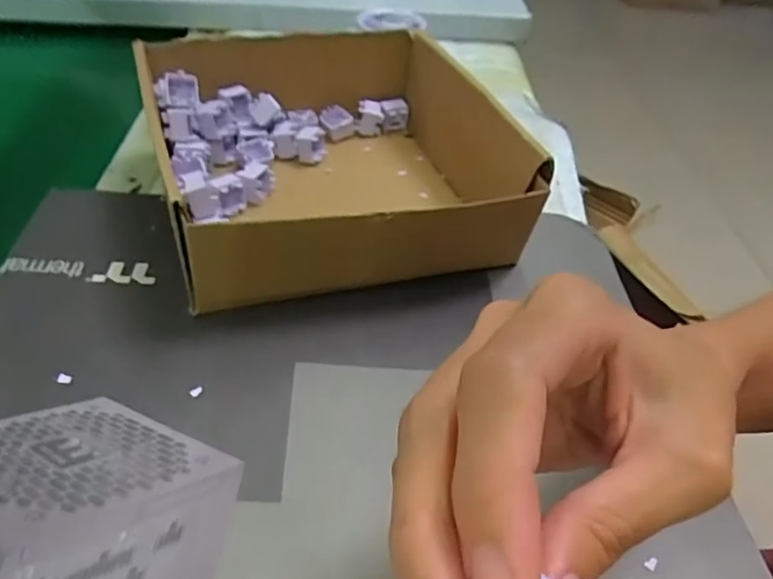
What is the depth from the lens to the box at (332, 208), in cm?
38.3
